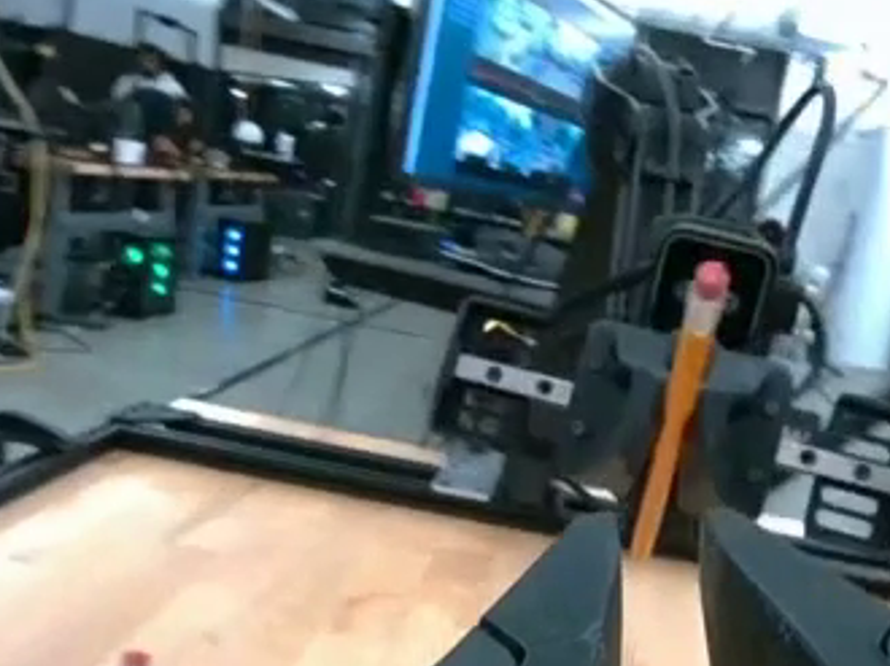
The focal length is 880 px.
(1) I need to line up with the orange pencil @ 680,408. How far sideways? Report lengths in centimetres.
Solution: right by 2.2 cm
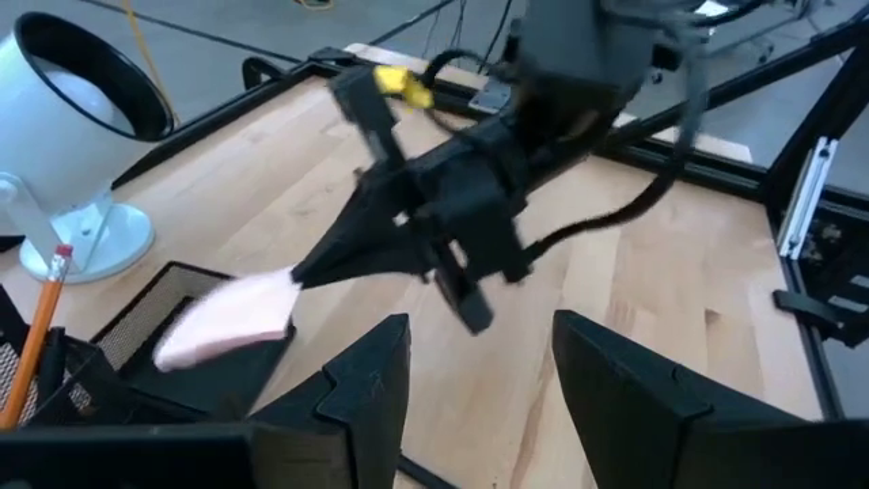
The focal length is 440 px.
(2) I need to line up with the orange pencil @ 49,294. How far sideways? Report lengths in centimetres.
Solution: left by 21.4 cm
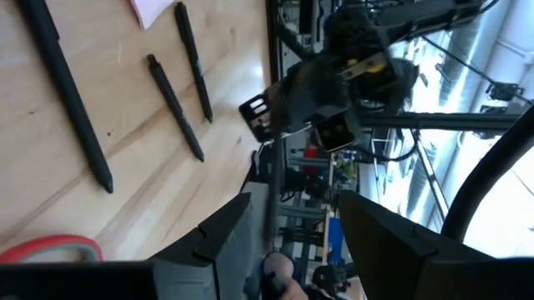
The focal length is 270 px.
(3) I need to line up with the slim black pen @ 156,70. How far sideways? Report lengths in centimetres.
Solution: left by 11.1 cm
